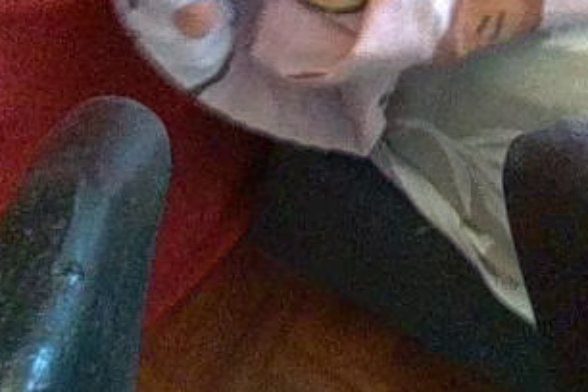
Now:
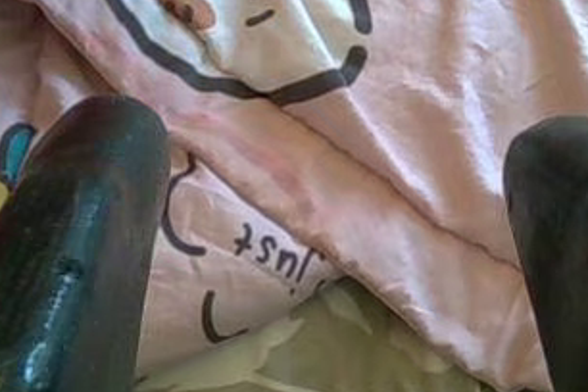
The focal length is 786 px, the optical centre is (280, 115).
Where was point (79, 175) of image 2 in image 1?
on the gripper
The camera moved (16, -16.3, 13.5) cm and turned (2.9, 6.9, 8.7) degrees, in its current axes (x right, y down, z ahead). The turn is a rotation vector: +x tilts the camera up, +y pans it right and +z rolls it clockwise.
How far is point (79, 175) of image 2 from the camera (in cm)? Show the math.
In image 1: it moves with the camera, so can't triangulate
Depth by eye: about 7.9 cm
